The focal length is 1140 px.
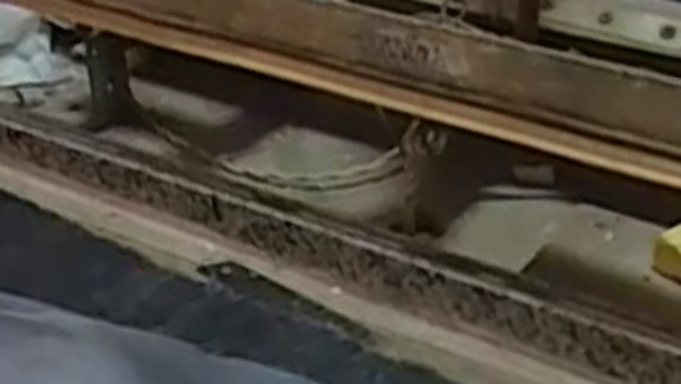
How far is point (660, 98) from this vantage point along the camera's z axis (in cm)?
41.9

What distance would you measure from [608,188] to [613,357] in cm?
12.9

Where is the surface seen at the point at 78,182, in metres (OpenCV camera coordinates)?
(-0.138, -0.005, 0.593)

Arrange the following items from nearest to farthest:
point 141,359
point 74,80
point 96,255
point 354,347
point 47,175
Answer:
point 141,359
point 354,347
point 96,255
point 47,175
point 74,80

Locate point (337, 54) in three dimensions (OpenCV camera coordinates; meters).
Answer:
(-0.001, -0.059, 0.489)

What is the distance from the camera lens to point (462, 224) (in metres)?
0.579

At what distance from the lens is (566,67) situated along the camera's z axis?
0.434 metres

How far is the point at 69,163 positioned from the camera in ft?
1.934

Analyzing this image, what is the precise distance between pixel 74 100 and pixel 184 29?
0.186 metres

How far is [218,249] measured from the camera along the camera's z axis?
1.822ft

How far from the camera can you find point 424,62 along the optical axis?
467 millimetres

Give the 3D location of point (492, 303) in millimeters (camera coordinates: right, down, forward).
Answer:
(64, 47, 483)

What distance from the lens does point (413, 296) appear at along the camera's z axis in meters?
0.504

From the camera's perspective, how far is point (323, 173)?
23.49 inches

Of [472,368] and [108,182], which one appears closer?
[472,368]

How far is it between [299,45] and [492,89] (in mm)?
92

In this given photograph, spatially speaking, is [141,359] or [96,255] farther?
[96,255]

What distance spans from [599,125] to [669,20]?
205 millimetres

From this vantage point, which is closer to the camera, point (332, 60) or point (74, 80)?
point (332, 60)

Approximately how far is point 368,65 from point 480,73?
51 mm

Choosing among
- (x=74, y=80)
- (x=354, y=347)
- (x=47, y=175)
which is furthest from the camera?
(x=74, y=80)

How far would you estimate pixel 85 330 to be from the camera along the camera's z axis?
44.8cm

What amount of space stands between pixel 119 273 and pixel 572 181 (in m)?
0.231
